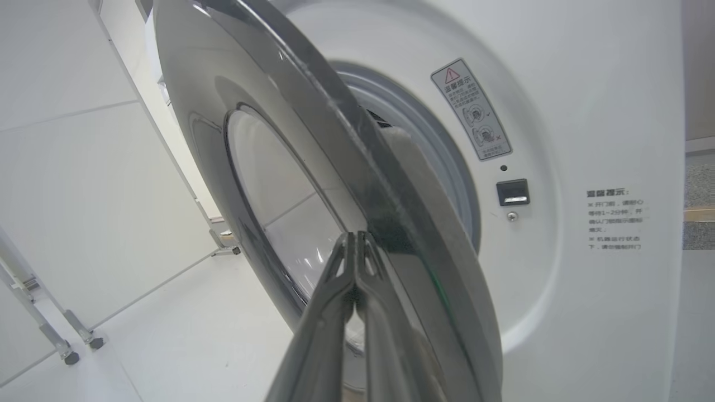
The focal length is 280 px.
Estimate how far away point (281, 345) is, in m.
0.959
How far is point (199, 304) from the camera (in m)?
1.512
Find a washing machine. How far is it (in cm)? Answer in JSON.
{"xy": [458, 126], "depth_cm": 23.2}
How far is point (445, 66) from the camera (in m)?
0.216
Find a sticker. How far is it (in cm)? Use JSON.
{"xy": [455, 81], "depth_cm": 21.7}
